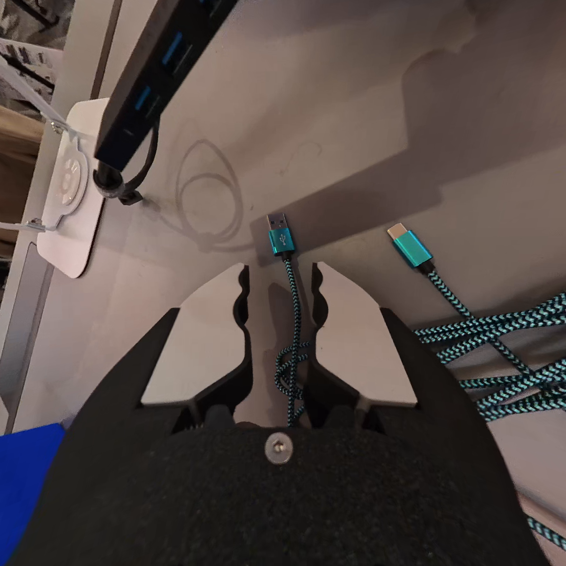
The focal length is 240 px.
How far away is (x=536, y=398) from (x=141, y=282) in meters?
0.280

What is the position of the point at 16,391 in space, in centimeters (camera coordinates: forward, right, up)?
(35.8, -40.2, -16.4)

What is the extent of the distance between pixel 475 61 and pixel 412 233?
0.090 m

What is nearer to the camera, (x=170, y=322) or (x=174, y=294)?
(x=170, y=322)

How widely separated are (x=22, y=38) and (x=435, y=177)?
5.710m

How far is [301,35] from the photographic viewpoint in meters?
0.169

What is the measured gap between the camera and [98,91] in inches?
12.52

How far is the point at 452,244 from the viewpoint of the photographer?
0.377 feet

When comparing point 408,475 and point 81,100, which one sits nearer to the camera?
point 408,475

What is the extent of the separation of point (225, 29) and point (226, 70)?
0.138 ft

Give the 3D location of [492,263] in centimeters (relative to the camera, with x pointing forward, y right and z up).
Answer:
(10.7, 9.4, 0.9)

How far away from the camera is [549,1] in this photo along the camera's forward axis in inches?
4.15

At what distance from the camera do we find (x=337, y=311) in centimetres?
9.1

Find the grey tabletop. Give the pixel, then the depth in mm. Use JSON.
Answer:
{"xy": [337, 107], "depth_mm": 150}

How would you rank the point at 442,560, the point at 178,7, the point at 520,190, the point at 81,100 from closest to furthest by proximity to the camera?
the point at 442,560 → the point at 178,7 → the point at 520,190 → the point at 81,100

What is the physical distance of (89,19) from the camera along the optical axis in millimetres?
355

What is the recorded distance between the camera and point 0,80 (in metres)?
1.416

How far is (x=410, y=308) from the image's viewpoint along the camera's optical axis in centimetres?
12.1
